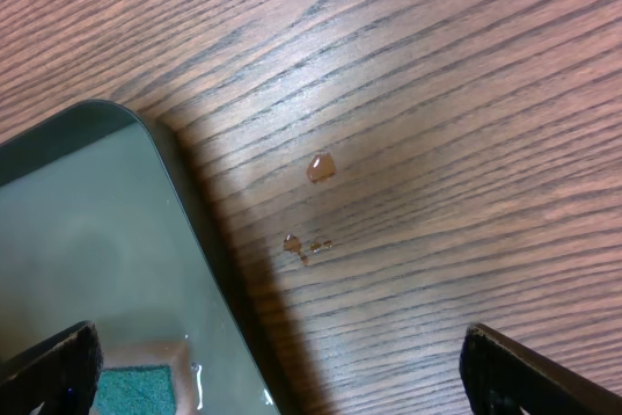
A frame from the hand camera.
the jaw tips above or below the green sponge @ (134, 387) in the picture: Above
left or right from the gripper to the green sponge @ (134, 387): Left
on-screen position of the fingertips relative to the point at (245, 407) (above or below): Above
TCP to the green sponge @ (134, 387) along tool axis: 6.4 cm
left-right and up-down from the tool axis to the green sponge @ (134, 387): Left by 7.5 cm; down by 9.5 cm
